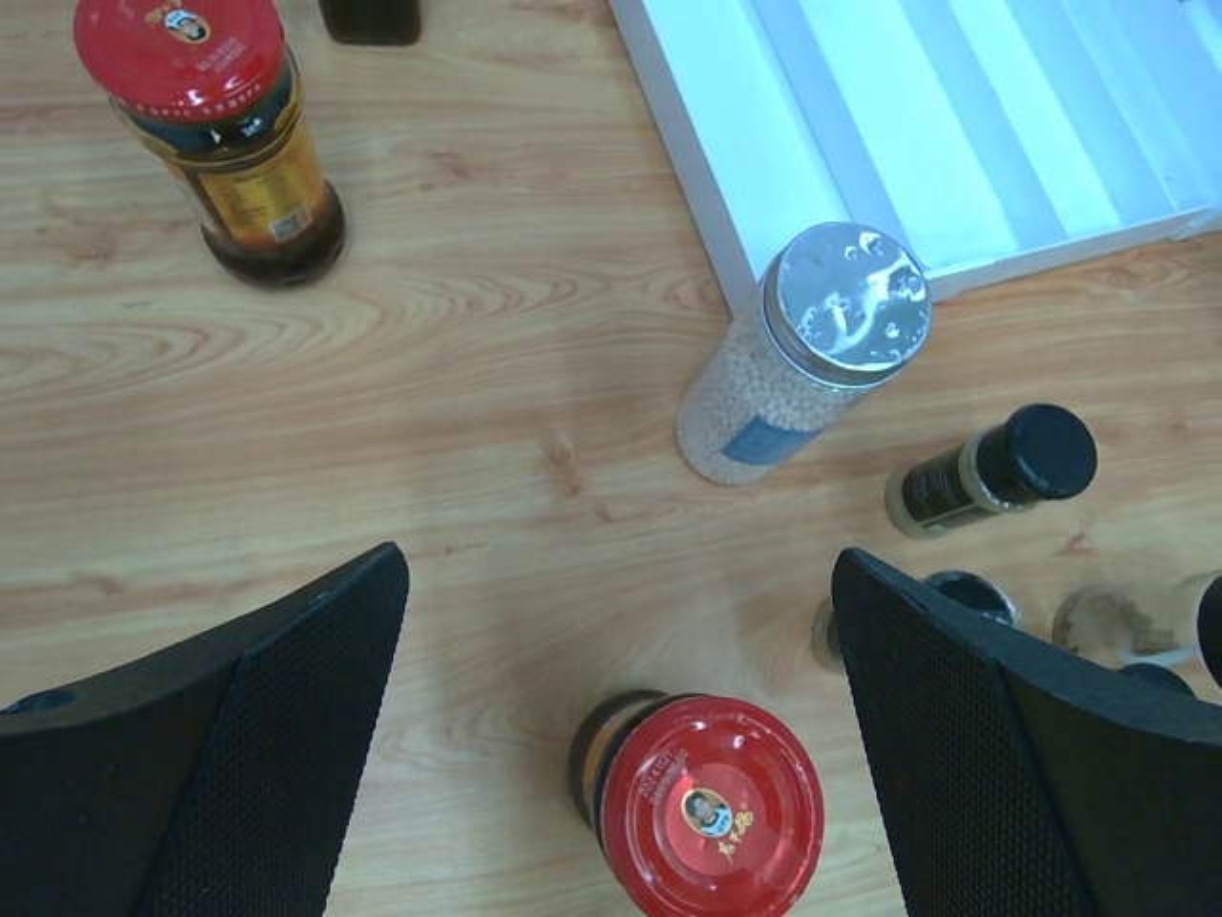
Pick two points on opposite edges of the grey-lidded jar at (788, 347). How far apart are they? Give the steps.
Actual size: about 5.3 cm
Edge pixels: (745, 304), (849, 408)
Size in the image = sqrt((849 - 745)^2 + (408 - 304)^2) = 147 px
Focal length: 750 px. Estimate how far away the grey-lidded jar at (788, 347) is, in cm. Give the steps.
Distance from the camera = focal length * actual size / size in the image = 750 * 5.3 / 147 = 27.0 cm
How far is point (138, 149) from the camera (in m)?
0.382
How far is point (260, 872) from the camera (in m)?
0.090
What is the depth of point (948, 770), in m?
0.096
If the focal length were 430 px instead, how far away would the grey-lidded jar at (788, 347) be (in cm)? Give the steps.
Distance from the camera = focal length * actual size / size in the image = 430 * 5.3 / 147 = 15.5 cm
